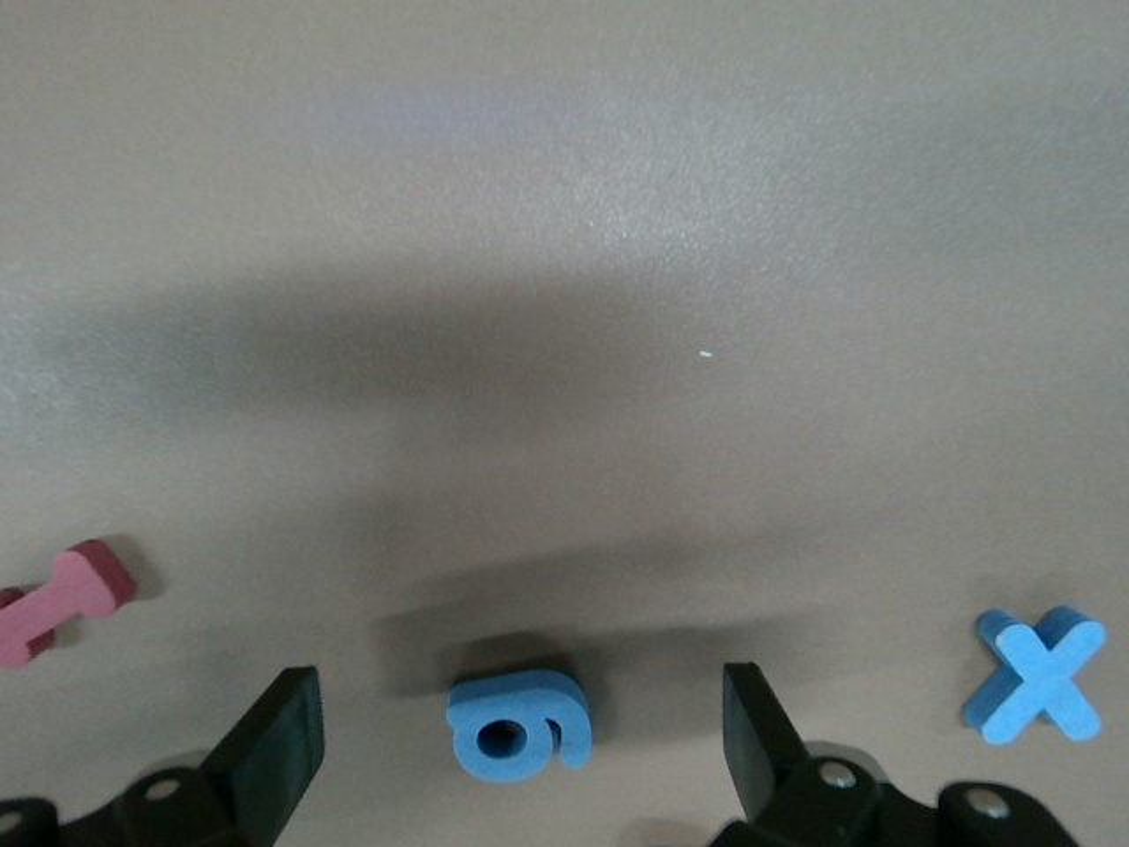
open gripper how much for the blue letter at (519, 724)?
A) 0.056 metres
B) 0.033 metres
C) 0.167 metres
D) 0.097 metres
B
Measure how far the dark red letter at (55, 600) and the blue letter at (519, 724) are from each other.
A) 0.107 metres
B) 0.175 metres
A
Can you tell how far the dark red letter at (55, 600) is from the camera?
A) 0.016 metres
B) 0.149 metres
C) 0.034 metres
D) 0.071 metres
B
